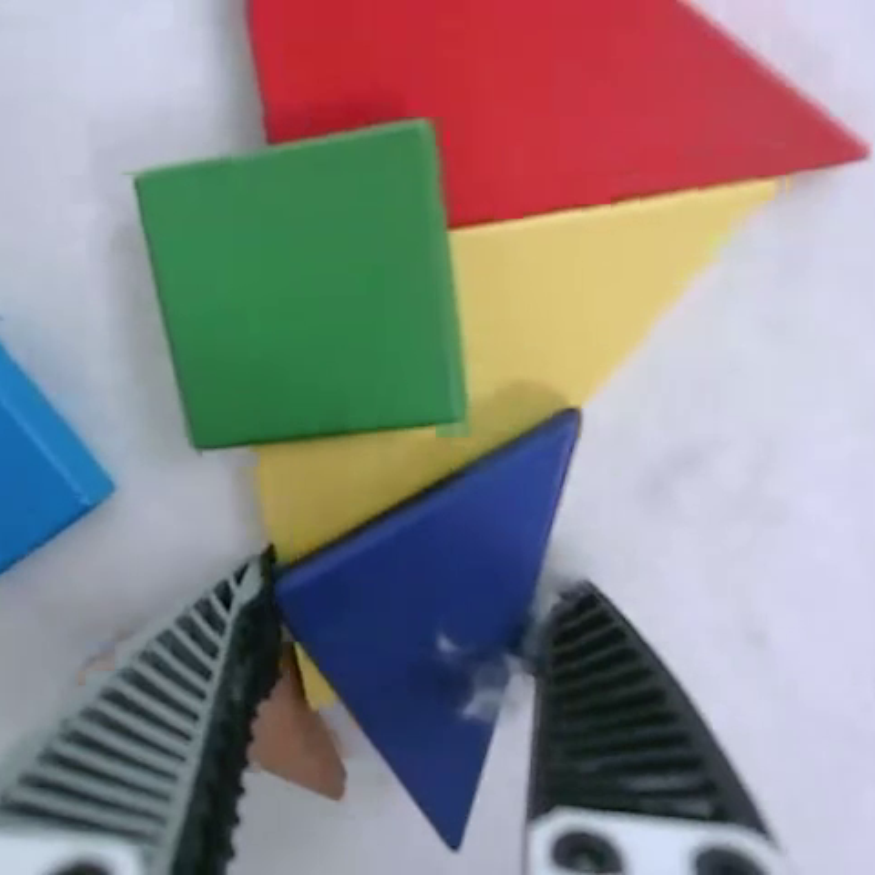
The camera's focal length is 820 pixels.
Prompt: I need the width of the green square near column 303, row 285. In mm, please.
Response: 34 mm

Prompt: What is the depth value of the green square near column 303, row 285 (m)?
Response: 0.094 m

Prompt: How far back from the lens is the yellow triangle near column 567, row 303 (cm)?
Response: 10.2 cm

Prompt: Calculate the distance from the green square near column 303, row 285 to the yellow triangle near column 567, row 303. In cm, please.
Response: 3.3 cm

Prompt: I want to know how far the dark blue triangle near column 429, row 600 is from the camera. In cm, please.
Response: 11.4 cm

